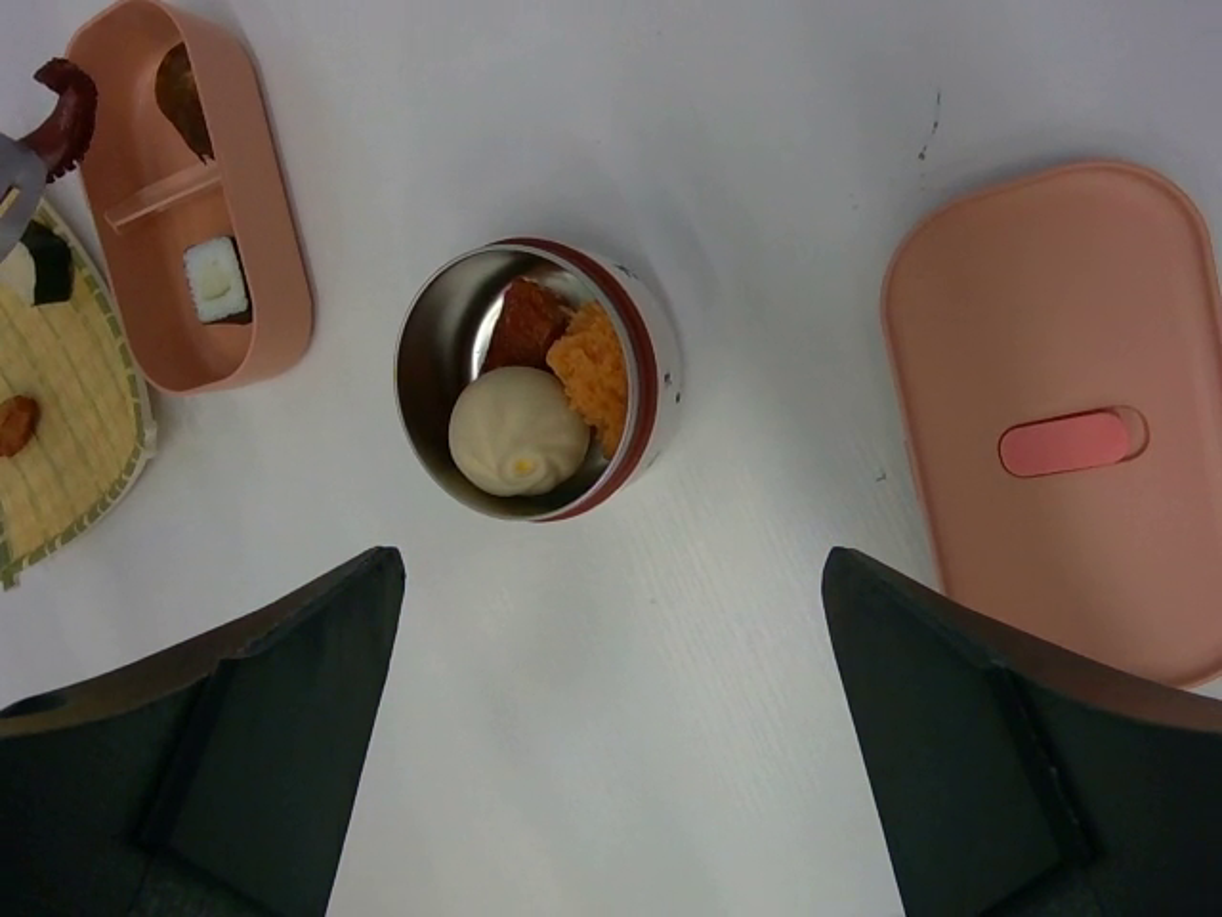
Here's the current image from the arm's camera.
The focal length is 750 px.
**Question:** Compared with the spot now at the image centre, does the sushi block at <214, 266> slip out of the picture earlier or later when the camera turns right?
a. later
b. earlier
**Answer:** b.

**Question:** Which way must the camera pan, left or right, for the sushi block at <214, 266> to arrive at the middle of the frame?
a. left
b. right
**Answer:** a.

